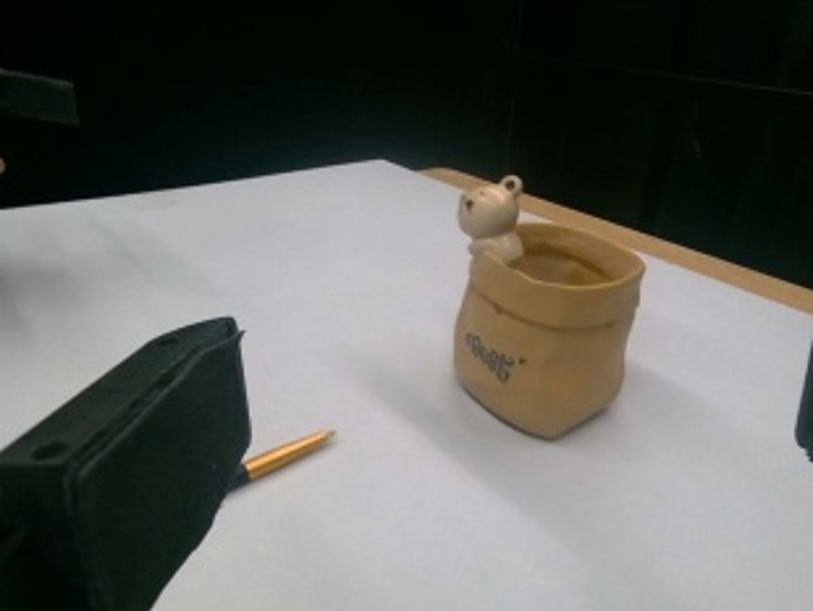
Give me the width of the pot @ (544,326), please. 7.6 cm
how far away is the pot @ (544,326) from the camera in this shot 23.3 cm
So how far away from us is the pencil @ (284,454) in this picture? 23.1 cm
